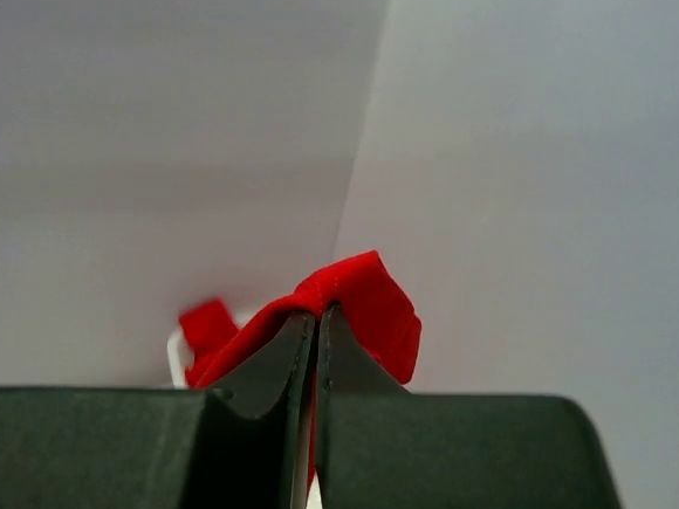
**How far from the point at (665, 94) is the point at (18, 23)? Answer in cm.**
I'd say 53.2 cm.

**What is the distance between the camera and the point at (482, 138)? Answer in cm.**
44.9 cm or so.

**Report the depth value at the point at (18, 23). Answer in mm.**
The depth is 414 mm.

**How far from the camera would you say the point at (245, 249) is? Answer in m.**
Close to 0.669 m.

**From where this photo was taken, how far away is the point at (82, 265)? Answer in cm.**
Somewhere near 56.7 cm.

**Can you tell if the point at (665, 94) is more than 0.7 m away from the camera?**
No

